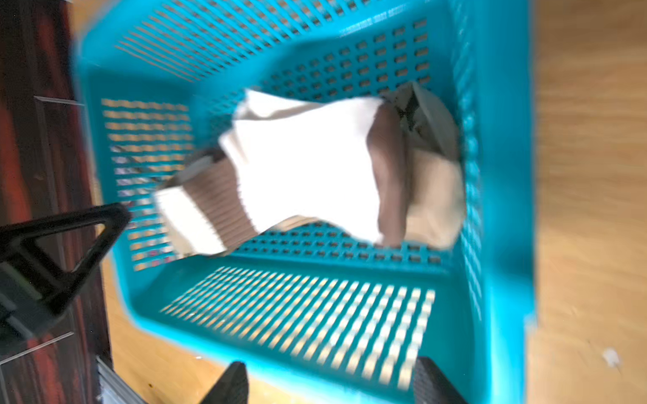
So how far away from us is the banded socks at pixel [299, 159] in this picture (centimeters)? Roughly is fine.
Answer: 20
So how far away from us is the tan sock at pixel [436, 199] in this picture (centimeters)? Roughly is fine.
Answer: 15
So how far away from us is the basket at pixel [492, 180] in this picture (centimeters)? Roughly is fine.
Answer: 11
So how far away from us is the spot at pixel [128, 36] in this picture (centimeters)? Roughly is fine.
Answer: 24
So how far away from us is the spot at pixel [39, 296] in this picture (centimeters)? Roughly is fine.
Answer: 16
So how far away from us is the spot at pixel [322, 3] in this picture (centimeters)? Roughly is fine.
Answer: 21
